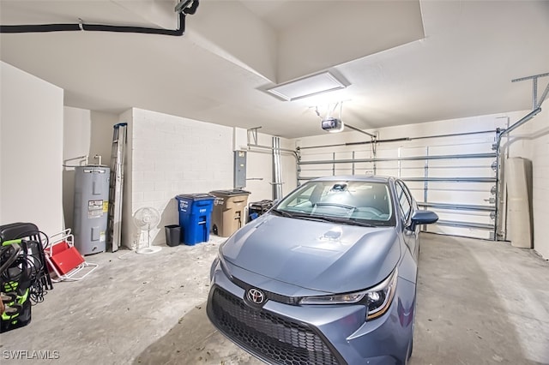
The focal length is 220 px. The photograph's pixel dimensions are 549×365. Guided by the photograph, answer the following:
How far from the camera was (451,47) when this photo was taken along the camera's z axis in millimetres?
2137

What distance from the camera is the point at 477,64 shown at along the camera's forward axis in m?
2.51

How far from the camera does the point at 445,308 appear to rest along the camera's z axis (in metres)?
2.27

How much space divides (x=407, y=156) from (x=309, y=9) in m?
4.55

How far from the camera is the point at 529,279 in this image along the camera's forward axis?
9.49 feet

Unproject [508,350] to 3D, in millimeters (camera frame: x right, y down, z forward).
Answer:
(1812, 1300, 1728)

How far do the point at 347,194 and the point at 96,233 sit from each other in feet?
13.3

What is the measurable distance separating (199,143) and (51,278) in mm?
3254

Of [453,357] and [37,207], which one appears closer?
[453,357]

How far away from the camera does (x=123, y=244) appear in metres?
4.24

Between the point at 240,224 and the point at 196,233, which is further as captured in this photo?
the point at 240,224

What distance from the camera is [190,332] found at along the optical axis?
6.24 ft

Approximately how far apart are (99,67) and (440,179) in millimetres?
6523

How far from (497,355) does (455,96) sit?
11.5ft

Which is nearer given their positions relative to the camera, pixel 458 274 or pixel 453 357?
pixel 453 357

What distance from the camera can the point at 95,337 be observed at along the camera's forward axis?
184cm

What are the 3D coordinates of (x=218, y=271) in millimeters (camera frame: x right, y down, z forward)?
(-400, 632, 1586)

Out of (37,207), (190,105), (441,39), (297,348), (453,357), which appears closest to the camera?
(297,348)

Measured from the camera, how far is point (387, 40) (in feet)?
6.84

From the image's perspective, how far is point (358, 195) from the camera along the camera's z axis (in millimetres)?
2289

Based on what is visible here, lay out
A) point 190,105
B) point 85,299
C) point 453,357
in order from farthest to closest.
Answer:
1. point 190,105
2. point 85,299
3. point 453,357

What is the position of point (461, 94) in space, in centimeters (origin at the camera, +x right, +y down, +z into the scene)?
(291, -137, 348)

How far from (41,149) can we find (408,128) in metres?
7.01
